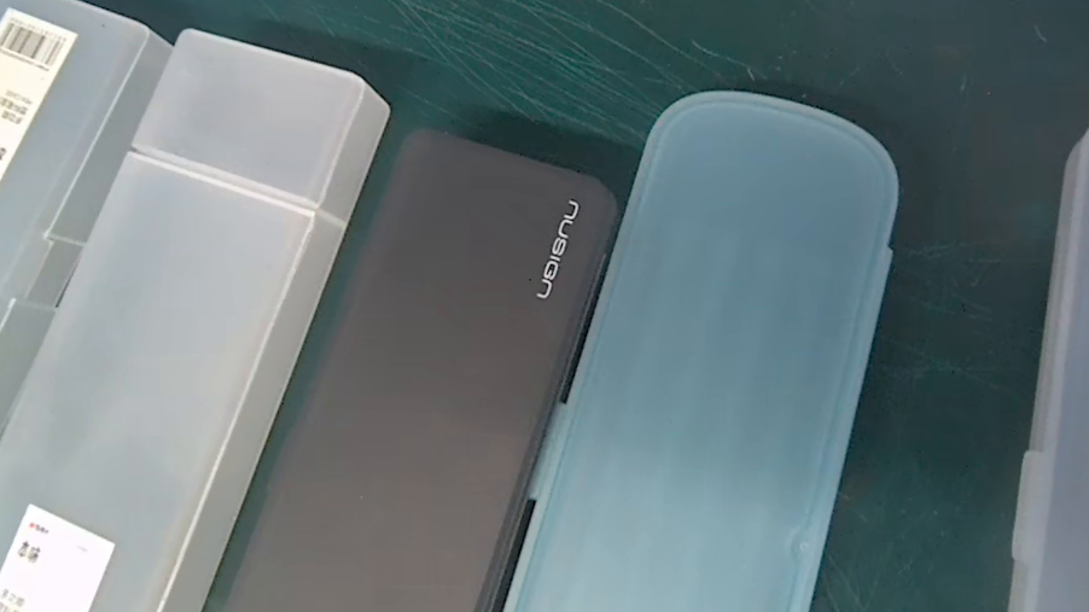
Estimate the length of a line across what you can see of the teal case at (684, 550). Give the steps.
Actual size: about 7.6 cm
Endpoints: (535, 509), (814, 586)
Apparent size = sqrt((814 - 535)^2 + (586 - 509)^2) = 289 px
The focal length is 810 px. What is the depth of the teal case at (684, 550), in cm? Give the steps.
Distance from the camera = focal length * actual size / apparent size = 810 * 7.6 / 289 = 21.3 cm
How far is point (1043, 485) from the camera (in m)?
0.208
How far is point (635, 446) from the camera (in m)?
0.225
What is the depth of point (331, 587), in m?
0.220
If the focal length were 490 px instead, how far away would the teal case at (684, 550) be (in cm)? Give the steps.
Distance from the camera = focal length * actual size / apparent size = 490 * 7.6 / 289 = 12.9 cm
